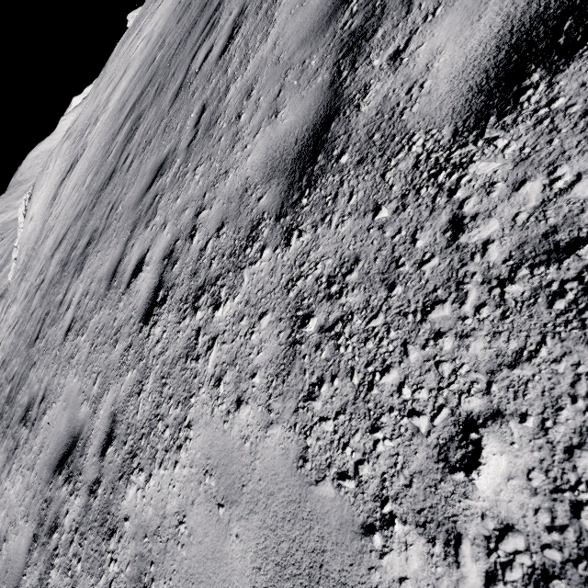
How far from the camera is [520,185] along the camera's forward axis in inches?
39.5

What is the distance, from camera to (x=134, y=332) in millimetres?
3225

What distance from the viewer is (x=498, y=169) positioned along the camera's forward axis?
1.07 m

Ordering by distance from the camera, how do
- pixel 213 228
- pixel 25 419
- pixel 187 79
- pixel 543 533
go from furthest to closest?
pixel 25 419 → pixel 187 79 → pixel 213 228 → pixel 543 533

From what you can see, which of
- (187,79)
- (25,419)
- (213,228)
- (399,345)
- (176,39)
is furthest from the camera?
(176,39)

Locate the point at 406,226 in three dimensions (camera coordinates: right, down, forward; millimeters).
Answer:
(483, -290, 1262)

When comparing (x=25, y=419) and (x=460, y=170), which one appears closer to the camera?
(x=460, y=170)

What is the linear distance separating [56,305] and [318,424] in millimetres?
9251

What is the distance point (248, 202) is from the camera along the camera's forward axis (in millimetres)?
2303

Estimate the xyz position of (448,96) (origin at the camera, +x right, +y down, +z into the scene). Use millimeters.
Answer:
(690, -883, 1311)

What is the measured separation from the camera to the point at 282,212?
194cm

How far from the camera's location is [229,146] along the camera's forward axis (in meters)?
2.97

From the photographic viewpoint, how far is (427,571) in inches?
34.1

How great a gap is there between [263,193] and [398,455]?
1.85 metres

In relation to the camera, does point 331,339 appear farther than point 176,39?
No

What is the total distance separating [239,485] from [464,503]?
1058 millimetres

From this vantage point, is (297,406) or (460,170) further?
(297,406)

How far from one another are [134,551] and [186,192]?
328cm

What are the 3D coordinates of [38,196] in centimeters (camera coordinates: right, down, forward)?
(-2407, -920, 2766)

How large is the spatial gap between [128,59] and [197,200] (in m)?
28.1

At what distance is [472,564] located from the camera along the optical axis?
0.80 metres

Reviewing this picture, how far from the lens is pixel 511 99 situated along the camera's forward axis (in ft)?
3.65

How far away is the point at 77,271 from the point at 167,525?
7440mm
